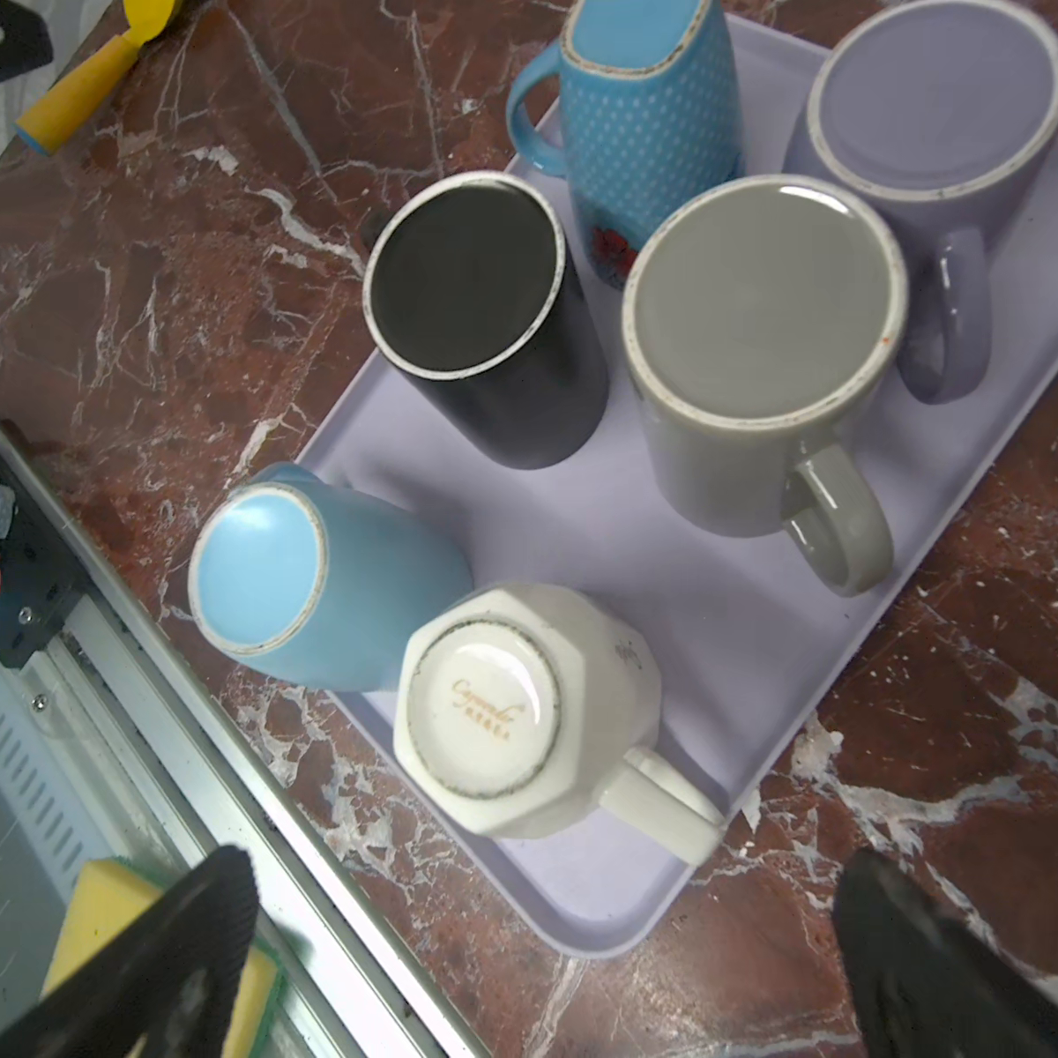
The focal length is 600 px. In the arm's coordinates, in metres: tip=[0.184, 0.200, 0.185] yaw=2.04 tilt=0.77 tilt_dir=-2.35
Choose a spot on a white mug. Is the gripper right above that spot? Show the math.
White mug: at (517, 715)
Going straight down, the gripper lands at: (621, 789)
Gap right in the image ≈ -0.024 m
Gap up in the image ≈ 0.021 m
Image right, in the arm's axes = (cos(yaw), sin(yaw)) = (cos(2.04), sin(2.04)) = (-0.452, 0.892)
Image up, in the arm's axes = (-sin(yaw), cos(yaw)) = (-0.892, -0.452)
Move = gap right * image right + gap up * image up = -0.024 * (-0.452, 0.892) + 0.021 * (-0.892, -0.452) = (-0.008, -0.031) m
New position = tip + move = (0.184, 0.200) + (-0.008, -0.031) = (0.176, 0.169) m
Distance to move = sqrt((-0.008)^2 + (-0.031)^2) = 0.032 m
Lined up (within 0.02 m)? 0.032 >= 0.02, so no
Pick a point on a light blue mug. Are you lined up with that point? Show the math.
Light blue mug: at (299, 587)
Going straight down, the gripper lands at: (621, 789)
Gap right in the image ≈ -0.103 m
Gap up in the image ≈ 0.060 m
Image right, in the arm's axes = (cos(yaw), sin(yaw)) = (cos(2.04), sin(2.04)) = (-0.452, 0.892)
Image up, in the arm's axes = (-sin(yaw), cos(yaw)) = (-0.892, -0.452)
Move = gap right * image right + gap up * image up = -0.103 * (-0.452, 0.892) + 0.060 * (-0.892, -0.452) = (-0.007, -0.119) m
New position = tip + move = (0.184, 0.200) + (-0.007, -0.119) = (0.177, 0.081) m
Distance to move = sqrt((-0.007)^2 + (-0.119)^2) = 0.119 m
Lined up (within 0.02 m)? 0.119 >= 0.02, so no
